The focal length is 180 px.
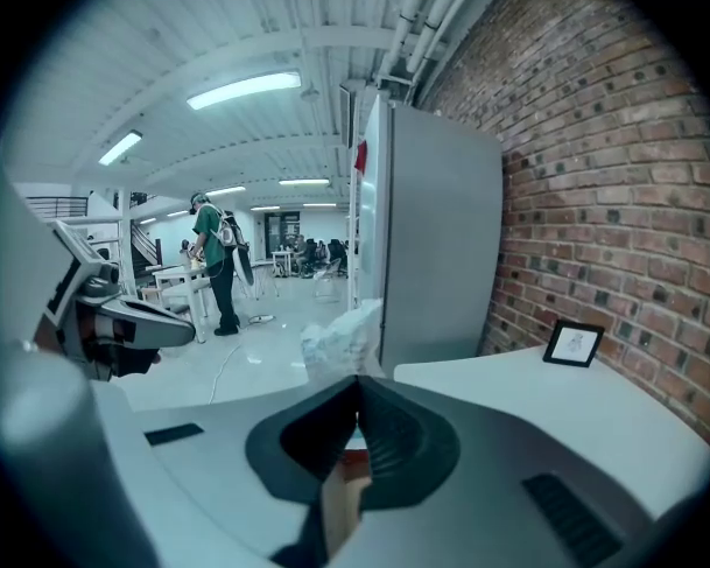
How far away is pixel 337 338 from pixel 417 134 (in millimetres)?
699

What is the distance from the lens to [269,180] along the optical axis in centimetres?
333.8

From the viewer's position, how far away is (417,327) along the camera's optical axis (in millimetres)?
642

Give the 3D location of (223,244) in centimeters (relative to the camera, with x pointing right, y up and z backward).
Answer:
(-124.9, 38.3, -143.7)

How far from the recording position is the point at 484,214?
0.564 meters

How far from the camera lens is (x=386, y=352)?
656mm

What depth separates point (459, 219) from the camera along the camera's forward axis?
1.843 feet

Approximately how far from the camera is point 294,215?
3602 millimetres

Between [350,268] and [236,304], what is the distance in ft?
8.074

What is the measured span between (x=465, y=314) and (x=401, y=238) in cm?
42.9

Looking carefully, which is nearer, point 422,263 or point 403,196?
point 403,196

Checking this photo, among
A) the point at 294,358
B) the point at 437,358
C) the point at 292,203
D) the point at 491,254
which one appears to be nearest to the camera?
the point at 491,254

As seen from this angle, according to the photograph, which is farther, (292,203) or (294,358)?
(292,203)

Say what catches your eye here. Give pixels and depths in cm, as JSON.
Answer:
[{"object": "grey fridge", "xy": [434, 236], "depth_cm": 56.7}, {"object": "person", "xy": [213, 265], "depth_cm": 146.4}]

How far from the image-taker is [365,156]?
26.26 inches

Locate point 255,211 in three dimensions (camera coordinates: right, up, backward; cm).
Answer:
(-222.5, 162.9, -352.3)

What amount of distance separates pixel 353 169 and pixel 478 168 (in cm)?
71.3

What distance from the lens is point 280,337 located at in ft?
5.776
